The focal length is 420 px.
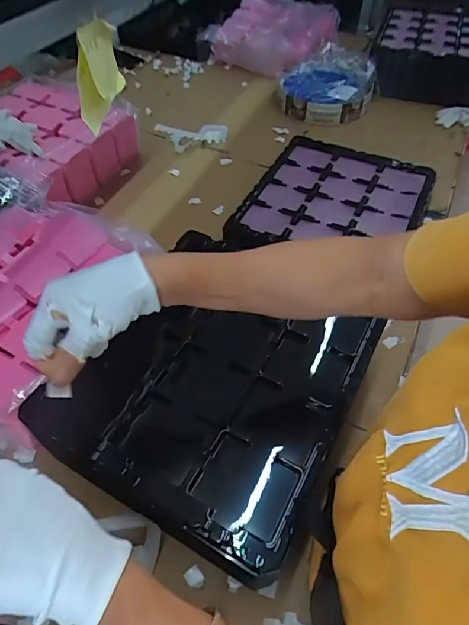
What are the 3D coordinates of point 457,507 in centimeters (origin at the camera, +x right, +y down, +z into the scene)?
(12.0, 10.5, 22.5)

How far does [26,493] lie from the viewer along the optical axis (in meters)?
0.242

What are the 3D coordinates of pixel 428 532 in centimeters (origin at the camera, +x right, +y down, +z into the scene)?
(11.0, 12.5, 23.7)

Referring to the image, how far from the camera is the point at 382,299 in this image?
1.236ft

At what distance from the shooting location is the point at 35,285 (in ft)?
1.896

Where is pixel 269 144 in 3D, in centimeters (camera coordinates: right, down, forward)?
(7.3, -35.3, 87.9)

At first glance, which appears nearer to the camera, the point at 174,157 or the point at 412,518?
the point at 412,518

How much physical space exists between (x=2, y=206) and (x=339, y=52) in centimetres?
59.1

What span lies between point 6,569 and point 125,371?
339mm

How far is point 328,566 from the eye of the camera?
1.166ft

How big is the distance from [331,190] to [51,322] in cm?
62.2

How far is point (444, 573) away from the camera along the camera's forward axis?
0.217 metres

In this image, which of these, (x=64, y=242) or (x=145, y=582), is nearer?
(x=145, y=582)

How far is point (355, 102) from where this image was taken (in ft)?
2.976

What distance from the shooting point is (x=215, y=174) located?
2.871 feet

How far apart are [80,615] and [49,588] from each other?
0.024m

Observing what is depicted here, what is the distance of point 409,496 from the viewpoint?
0.850 ft

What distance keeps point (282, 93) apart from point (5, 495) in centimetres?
80.6

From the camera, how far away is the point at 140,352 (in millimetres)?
551

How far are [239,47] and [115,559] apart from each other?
82.7cm

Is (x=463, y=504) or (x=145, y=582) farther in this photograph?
(x=145, y=582)

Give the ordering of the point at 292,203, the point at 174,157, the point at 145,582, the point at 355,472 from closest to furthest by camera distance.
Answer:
1. the point at 145,582
2. the point at 355,472
3. the point at 292,203
4. the point at 174,157

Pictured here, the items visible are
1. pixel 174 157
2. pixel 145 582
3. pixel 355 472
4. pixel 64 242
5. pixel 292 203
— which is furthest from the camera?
pixel 174 157
